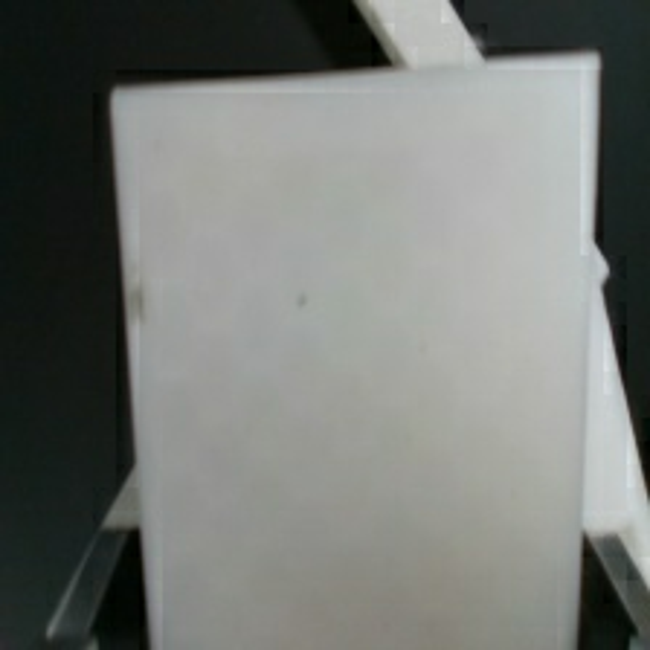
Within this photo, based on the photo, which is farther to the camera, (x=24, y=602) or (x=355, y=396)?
(x=24, y=602)

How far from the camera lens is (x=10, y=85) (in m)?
0.217

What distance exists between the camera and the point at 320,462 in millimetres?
65

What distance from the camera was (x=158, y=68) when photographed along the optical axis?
0.214 meters

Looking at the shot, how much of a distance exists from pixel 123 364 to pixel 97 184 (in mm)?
51

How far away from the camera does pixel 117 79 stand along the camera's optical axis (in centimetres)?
21.5

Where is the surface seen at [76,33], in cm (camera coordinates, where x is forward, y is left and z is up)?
(21.3, 11.7, 7.5)

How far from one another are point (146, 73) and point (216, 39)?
34 millimetres

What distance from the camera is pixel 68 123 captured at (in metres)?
0.219

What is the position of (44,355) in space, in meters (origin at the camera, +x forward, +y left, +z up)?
(0.235, 0.145, -0.010)

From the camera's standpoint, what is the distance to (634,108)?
0.694 feet

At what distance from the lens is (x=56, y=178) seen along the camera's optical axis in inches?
8.76

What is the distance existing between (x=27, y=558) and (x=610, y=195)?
314 mm

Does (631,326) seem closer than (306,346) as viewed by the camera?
No

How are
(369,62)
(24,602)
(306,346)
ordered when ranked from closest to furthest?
1. (306,346)
2. (369,62)
3. (24,602)

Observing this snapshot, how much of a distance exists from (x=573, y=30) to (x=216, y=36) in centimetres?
16.2

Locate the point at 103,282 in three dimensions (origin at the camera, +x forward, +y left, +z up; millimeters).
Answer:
(229, 113, 10)

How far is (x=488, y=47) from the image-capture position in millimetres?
210

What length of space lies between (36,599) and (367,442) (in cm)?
25.7

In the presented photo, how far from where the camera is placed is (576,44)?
20.9 cm

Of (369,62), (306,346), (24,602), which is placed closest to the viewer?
(306,346)
